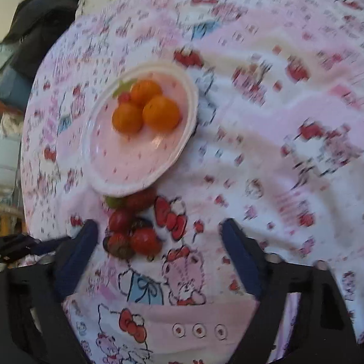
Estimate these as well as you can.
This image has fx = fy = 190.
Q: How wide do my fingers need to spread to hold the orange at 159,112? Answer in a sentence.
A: The real width of the orange at 159,112 is roughly 4.5 cm.
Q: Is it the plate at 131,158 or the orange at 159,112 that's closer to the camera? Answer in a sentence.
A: Of the plate at 131,158 and the orange at 159,112, the shallower in depth is the orange.
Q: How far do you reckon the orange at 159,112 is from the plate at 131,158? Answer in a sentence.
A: The orange at 159,112 and the plate at 131,158 are 7.8 cm apart.
